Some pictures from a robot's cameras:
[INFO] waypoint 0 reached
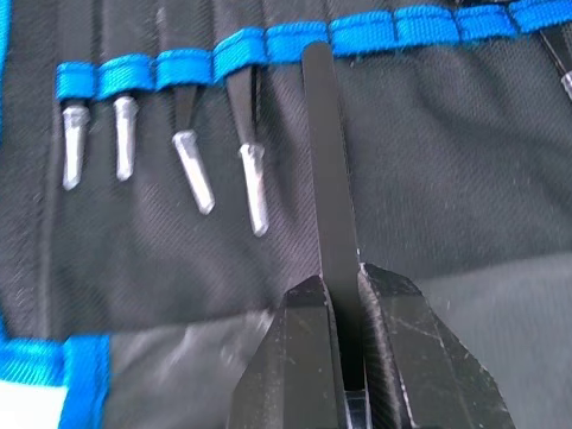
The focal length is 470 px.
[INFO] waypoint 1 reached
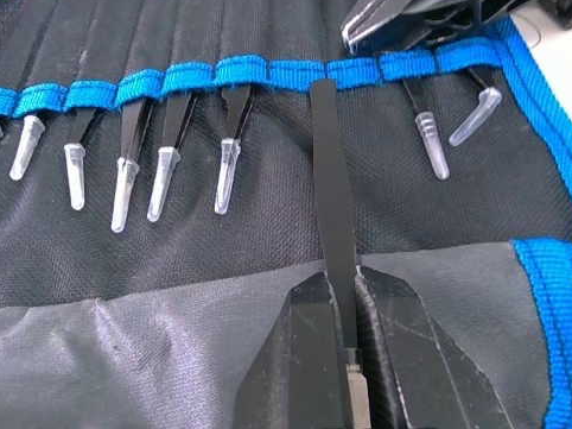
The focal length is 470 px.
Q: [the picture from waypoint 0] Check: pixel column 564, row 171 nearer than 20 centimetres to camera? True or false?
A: True.
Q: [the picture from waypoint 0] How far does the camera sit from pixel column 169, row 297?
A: 11.6 centimetres.
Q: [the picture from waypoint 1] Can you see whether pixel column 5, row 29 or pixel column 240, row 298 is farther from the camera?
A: Pixel column 5, row 29.
